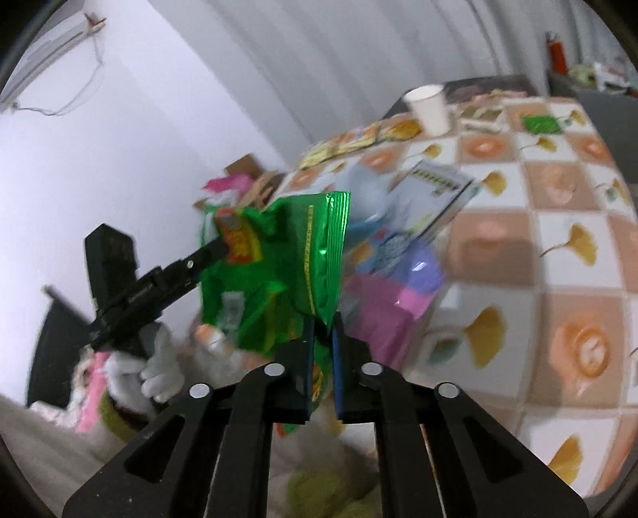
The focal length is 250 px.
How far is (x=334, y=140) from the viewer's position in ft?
1.815

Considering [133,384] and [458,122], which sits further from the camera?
[458,122]

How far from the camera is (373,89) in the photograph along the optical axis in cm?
94.7

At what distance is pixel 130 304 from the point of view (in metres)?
0.153

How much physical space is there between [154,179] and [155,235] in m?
0.340

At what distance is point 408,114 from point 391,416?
1.959 feet

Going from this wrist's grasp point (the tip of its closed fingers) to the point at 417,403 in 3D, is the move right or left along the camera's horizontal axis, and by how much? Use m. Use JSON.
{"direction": "right", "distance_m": 0.028}

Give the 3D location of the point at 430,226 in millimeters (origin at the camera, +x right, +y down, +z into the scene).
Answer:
(107, -36, 231)

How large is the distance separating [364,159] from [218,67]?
1.002 meters

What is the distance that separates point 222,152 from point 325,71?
73.1cm

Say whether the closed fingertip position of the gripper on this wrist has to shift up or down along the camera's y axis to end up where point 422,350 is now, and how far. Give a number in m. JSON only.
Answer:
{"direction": "down", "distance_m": 0.033}

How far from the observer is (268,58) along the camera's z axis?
0.911 metres

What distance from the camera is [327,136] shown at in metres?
1.277

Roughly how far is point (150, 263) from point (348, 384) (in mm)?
1501

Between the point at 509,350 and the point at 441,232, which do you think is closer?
the point at 509,350

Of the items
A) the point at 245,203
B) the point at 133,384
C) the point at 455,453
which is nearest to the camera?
the point at 455,453

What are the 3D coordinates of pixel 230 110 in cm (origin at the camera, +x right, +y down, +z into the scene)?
(-46.8, -74.4, 97.1)

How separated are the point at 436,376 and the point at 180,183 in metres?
1.591

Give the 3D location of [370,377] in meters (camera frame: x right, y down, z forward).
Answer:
(0.014, 0.037, 0.071)

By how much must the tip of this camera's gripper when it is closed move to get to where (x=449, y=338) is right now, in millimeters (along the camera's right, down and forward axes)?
(95, 23, 36)

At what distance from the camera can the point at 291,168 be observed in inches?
48.39

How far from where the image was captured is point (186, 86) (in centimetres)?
86.7

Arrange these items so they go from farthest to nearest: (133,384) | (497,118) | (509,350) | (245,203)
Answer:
(245,203) → (497,118) → (133,384) → (509,350)

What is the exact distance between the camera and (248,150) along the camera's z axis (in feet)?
3.851

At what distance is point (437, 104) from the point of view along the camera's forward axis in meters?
0.322

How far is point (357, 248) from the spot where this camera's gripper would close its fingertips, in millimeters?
133

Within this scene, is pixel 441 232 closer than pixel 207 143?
Yes
